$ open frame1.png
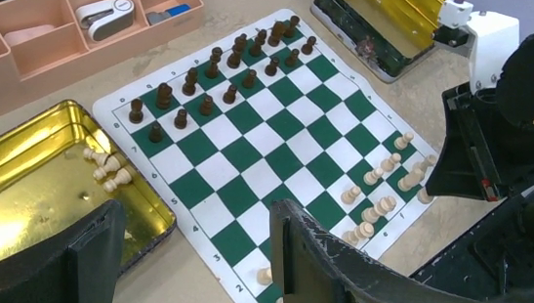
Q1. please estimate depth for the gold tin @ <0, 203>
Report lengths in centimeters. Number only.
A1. 38.6

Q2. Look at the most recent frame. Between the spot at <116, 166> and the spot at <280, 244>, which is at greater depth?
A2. spot at <116, 166>

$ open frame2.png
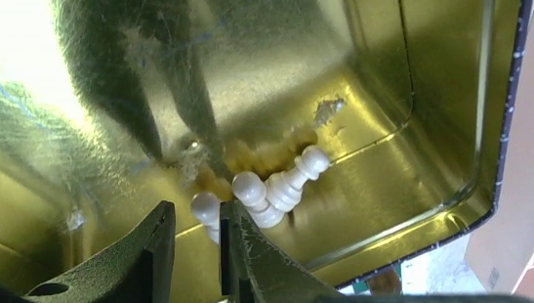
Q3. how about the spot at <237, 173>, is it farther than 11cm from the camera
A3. Yes.

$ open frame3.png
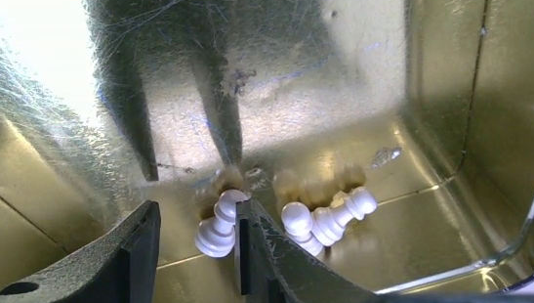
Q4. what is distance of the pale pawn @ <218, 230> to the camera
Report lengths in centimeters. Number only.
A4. 16.3

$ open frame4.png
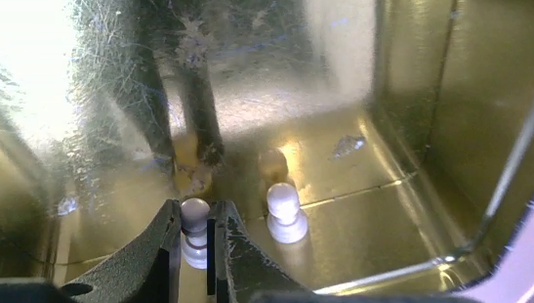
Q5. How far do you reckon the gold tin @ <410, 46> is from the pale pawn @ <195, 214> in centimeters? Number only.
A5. 8.5

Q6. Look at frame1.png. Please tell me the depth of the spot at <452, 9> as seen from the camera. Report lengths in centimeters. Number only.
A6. 34.4

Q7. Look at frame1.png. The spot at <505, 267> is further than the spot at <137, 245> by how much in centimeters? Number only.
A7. 10.9

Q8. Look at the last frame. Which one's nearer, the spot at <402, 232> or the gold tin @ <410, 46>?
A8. gold tin @ <410, 46>

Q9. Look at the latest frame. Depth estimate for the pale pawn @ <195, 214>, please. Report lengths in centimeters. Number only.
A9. 13.4

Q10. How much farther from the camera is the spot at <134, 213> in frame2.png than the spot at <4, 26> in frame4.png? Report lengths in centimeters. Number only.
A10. 7.0

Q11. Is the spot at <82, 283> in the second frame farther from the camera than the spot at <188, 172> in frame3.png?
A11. No.

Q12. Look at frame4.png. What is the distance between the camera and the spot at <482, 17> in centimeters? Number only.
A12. 11.2

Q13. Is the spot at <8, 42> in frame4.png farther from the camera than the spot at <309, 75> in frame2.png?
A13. No.

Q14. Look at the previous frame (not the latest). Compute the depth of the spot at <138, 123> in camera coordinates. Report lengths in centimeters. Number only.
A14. 12.9

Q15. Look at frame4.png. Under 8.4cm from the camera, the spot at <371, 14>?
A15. No.

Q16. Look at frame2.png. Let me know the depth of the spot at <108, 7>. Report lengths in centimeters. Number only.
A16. 10.3

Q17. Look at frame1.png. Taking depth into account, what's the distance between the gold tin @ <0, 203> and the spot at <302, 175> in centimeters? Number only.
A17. 32.3

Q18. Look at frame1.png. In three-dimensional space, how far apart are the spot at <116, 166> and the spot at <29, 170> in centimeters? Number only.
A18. 8.9

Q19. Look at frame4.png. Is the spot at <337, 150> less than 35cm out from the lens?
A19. Yes.

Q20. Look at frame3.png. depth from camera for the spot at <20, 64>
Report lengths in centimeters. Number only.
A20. 10.5

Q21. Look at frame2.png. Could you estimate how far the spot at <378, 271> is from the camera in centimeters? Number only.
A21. 14.9

